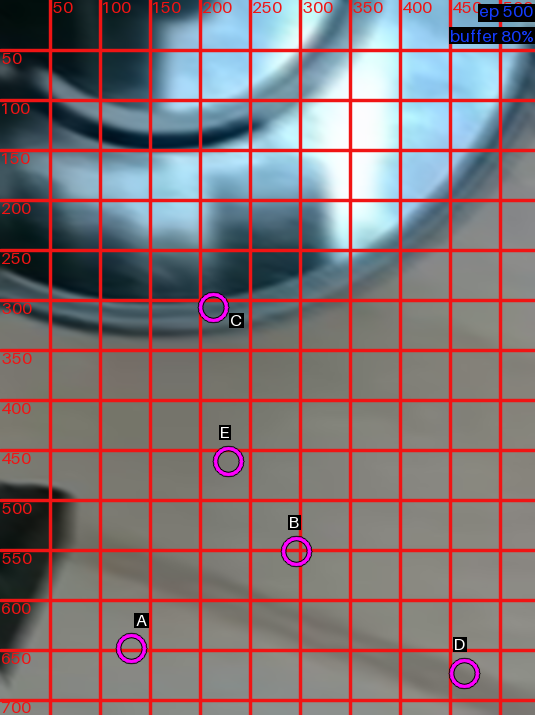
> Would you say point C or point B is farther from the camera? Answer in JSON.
{"answer": "point B"}
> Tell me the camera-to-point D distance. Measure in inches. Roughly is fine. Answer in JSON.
{"answer_in": 7}
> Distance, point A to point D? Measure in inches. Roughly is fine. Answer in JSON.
{"answer_in": 2}
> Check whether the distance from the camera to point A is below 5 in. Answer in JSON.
{"answer": false}
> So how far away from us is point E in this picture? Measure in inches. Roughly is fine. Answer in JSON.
{"answer_in": 7}
